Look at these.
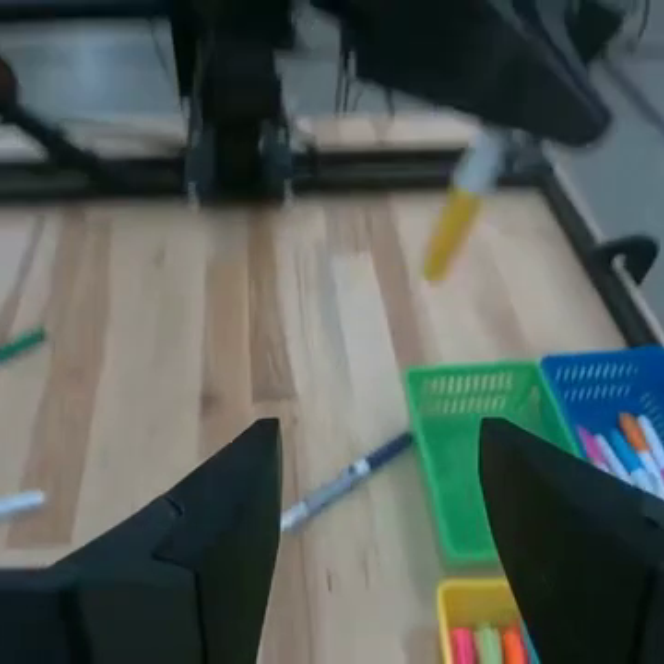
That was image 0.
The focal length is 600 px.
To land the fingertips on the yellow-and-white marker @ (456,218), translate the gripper 1.6 inches right, 0.7 inches up and 5.1 inches forward.
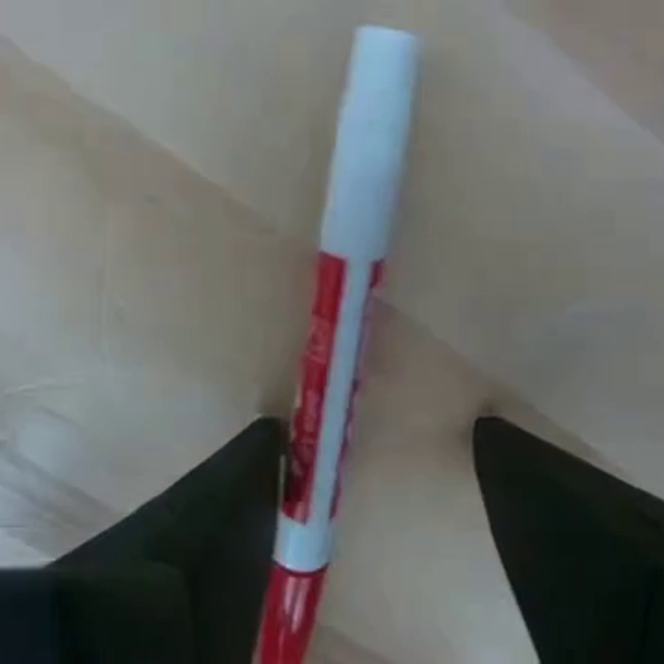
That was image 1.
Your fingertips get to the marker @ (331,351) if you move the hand 0.4 inches left, 0.9 inches up and 0.5 inches back.
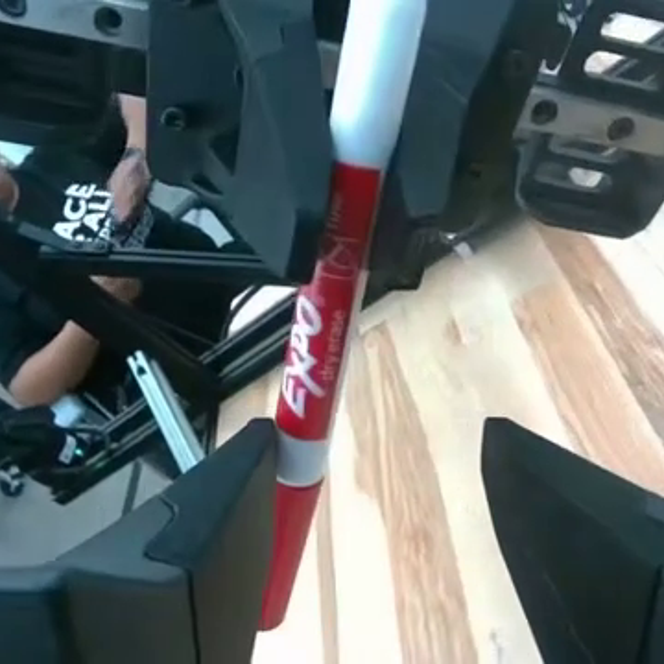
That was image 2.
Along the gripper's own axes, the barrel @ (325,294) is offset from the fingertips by 0.4 inches left, 1.1 inches up and 0.1 inches back.
